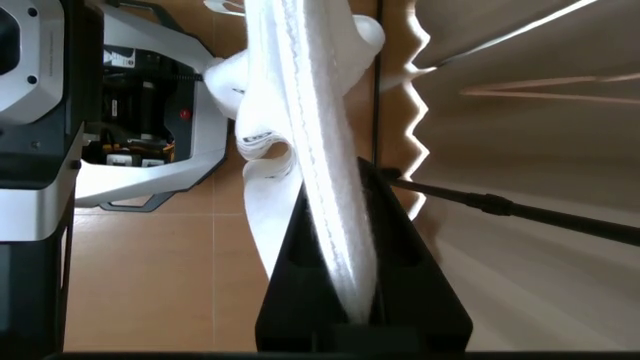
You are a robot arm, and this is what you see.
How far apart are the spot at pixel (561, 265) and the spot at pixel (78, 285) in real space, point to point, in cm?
Approx. 152.1 centimetres

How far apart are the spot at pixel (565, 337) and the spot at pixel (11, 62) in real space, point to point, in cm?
Approx. 106.9 centimetres

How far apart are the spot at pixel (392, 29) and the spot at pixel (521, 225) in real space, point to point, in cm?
Approx. 91.3 centimetres

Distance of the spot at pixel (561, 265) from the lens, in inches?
Approx. 29.0 inches

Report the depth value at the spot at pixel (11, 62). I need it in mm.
Approx. 295 millimetres

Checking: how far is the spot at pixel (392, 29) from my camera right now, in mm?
Approx. 1315 millimetres

